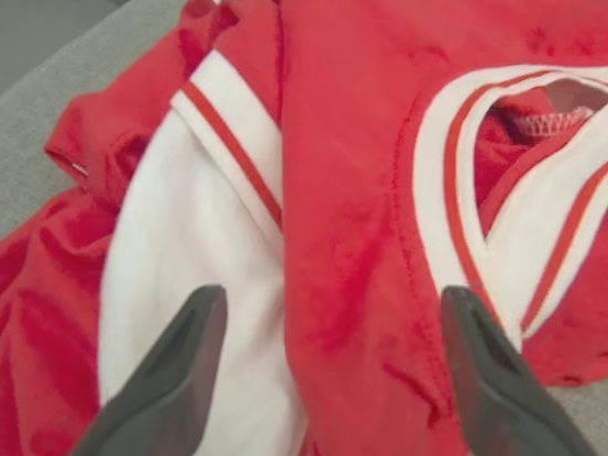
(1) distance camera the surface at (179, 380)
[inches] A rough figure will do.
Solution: About 3 inches
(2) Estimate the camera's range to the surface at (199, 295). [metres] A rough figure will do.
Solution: About 0.10 metres
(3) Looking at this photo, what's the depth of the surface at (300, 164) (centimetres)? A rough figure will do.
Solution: About 13 centimetres
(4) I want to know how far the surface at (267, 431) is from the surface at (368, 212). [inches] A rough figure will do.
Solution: About 2 inches
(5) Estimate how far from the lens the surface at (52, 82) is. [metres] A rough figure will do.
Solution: About 0.23 metres
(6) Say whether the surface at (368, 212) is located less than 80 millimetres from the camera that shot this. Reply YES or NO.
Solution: NO
